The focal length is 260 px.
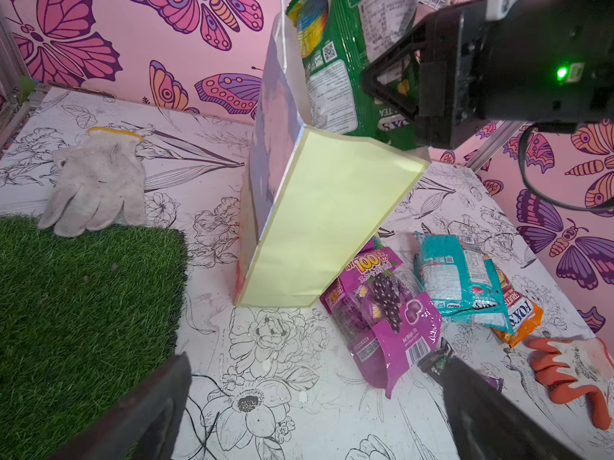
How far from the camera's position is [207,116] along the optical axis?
57.2cm

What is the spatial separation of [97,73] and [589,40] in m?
0.693

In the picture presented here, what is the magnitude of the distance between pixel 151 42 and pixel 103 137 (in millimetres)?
194

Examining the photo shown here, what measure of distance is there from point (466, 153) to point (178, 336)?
972mm

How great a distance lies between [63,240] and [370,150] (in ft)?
1.244

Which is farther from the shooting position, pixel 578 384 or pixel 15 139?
pixel 578 384

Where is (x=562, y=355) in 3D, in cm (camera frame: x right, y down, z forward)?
(47.9, 21.9, 47.2)

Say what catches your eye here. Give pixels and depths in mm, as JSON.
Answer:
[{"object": "purple grape pouch", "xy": [391, 318], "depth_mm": 348}, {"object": "paper bag", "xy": [331, 222], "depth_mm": 236}, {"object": "green snack packet", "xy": [335, 79], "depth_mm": 229}]

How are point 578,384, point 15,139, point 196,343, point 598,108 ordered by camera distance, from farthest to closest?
1. point 578,384
2. point 15,139
3. point 196,343
4. point 598,108

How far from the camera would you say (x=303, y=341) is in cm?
36.2

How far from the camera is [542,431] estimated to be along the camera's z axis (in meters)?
0.060

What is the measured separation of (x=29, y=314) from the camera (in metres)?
0.276

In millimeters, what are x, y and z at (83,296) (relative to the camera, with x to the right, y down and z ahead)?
(-251, 70, 300)

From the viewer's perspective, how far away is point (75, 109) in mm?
466

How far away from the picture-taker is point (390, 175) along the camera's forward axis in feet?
0.656

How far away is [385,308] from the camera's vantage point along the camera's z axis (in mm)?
354

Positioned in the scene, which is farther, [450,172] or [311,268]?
[450,172]

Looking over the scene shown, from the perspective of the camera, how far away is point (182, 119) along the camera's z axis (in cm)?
54.1
